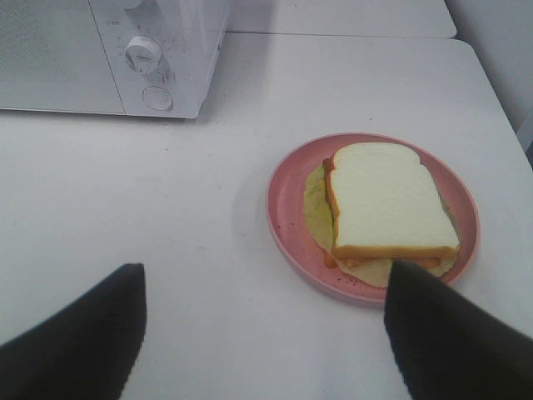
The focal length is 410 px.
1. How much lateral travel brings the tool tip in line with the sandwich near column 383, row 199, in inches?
Right: 4.5 inches
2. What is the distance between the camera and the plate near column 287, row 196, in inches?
17.5 inches
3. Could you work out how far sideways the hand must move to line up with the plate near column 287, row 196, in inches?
Right: 1.2 inches
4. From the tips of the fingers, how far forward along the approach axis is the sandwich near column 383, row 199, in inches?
9.9 inches
